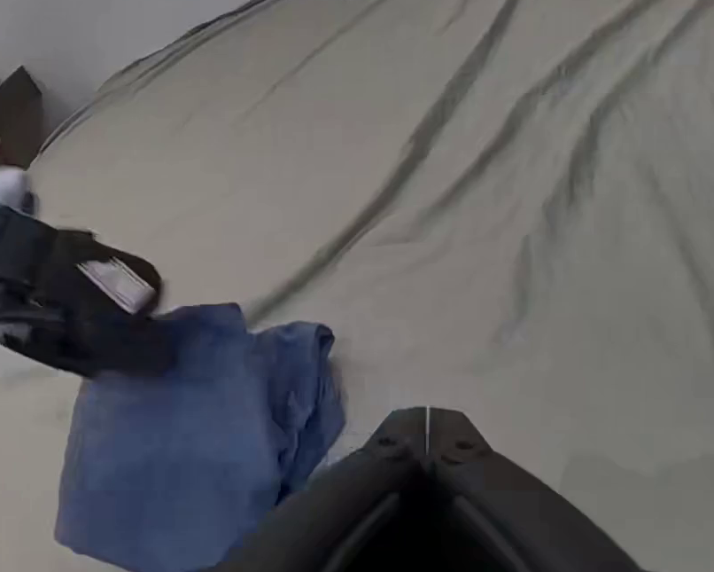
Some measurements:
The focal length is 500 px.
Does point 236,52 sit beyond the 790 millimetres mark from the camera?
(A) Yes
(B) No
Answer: A
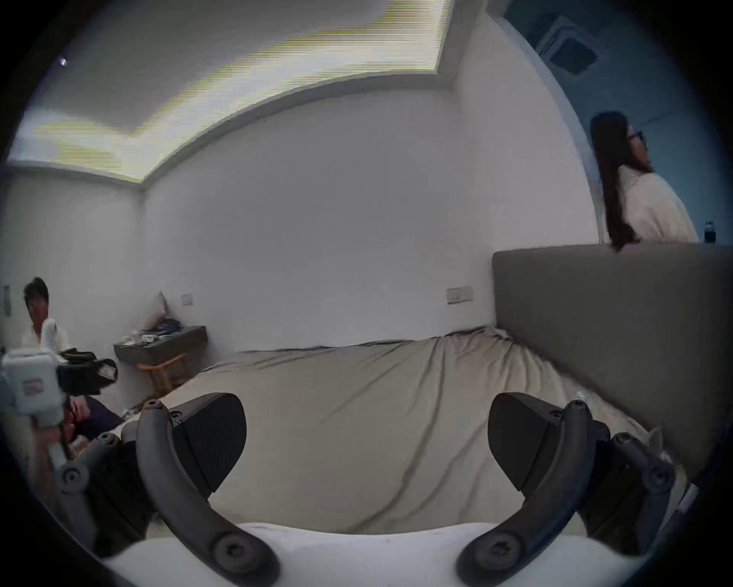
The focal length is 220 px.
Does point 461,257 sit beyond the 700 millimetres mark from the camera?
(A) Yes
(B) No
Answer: A
